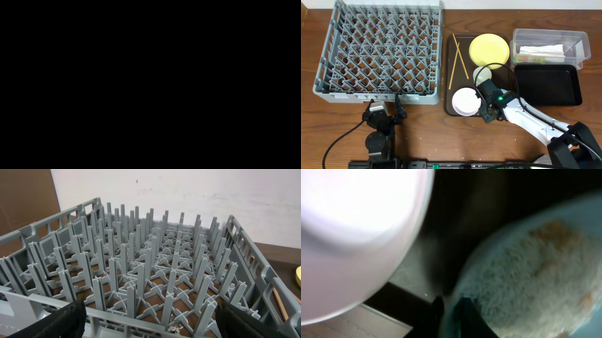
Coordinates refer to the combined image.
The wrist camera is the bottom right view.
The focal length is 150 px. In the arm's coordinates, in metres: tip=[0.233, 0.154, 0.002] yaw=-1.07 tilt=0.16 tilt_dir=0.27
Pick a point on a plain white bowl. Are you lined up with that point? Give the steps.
Plain white bowl: at (352, 230)
Where the gripper would land: (449, 299)
Error right in the image ≈ -0.056 m
Error up in the image ≈ 0.048 m
Image right, in the arm's axes = (cos(yaw), sin(yaw)) = (cos(-1.07), sin(-1.07)) = (0.480, -0.877)
Image up, in the arm's axes = (-sin(yaw), cos(yaw)) = (0.877, 0.480)
Move = error right × image right + error up × image up = -0.056 × (0.480, -0.877) + 0.048 × (0.877, 0.480) = (0.015, 0.072) m
Target = tip + move = (0.233, 0.154) + (0.015, 0.072) = (0.248, 0.226) m
Length of the move = √(0.015² + 0.072²) = 0.074 m
Lined up (within 0.02 m)? 0.074 ≥ 0.02, so no
